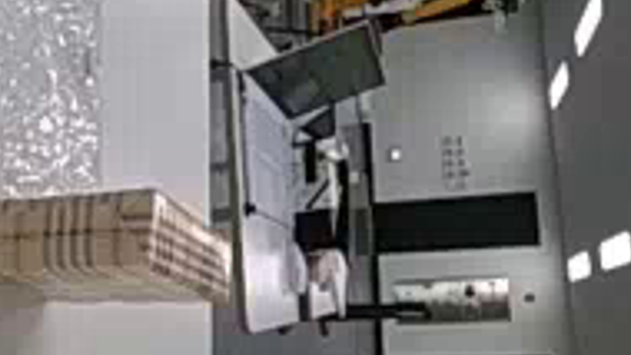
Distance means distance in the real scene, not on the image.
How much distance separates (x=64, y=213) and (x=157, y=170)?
0.292m

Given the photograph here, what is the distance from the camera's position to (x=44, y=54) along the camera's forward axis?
0.372m

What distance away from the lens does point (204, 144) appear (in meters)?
0.692

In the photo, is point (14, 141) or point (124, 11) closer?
point (14, 141)

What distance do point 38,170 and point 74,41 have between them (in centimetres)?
8.7

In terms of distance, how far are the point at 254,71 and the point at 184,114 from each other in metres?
0.669

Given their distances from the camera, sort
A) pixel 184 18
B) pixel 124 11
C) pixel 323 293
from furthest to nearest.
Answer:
pixel 323 293 → pixel 184 18 → pixel 124 11

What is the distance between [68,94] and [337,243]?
1.278m

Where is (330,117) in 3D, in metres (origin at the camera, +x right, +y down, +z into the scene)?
(0.027, -0.131, 1.616)

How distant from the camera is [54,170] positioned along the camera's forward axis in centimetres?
37.0

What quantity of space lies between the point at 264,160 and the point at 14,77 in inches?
40.30

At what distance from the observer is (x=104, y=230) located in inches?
10.35

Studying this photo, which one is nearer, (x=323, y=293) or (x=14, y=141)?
(x=14, y=141)

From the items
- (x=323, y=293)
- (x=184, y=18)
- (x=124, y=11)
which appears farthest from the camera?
(x=323, y=293)

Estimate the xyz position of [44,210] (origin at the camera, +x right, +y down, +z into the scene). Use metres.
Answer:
(-0.106, 0.013, 0.272)

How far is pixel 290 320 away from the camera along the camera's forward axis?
1.522 meters

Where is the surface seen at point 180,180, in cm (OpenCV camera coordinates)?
(-11.8, 0.3, 61.6)

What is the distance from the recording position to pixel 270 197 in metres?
1.382

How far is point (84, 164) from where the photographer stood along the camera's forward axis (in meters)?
0.395

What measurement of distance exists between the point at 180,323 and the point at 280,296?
0.869 metres

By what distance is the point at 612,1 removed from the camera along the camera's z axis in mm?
6933

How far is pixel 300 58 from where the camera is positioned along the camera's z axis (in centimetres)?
129.0
